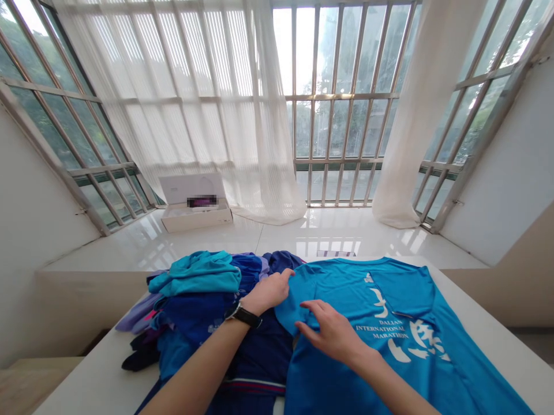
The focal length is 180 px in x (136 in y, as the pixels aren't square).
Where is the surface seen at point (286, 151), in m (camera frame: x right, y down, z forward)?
(0.054, -0.418, 1.014)

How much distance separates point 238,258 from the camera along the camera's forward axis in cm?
53.6

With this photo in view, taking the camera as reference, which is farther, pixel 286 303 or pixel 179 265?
pixel 179 265

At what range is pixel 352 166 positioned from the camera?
1.110 m

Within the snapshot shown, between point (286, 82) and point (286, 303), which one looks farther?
point (286, 82)

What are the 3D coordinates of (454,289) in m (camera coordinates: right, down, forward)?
(0.519, 0.318, 0.486)

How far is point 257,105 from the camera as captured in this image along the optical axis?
0.893 m

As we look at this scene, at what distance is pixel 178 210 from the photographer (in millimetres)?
1135

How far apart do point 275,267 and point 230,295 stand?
21.7cm

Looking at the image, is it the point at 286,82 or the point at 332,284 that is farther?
the point at 286,82

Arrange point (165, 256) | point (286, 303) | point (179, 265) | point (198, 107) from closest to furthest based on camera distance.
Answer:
point (286, 303), point (179, 265), point (198, 107), point (165, 256)

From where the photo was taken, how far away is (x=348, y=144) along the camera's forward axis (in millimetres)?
1035

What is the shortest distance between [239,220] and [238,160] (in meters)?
0.580

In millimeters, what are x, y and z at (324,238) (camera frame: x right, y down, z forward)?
(404, 348, 1473)

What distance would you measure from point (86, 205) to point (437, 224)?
70.98 inches

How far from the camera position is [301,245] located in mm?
1544

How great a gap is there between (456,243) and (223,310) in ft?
3.268

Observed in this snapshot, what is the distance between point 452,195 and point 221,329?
106.8 centimetres

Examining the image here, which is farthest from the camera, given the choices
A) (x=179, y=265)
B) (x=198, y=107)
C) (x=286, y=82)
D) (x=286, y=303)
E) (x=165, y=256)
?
(x=165, y=256)

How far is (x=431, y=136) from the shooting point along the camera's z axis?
0.816m

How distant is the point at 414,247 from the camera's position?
3.481 ft

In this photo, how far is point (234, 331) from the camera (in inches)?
12.14

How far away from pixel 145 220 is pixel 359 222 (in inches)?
61.97
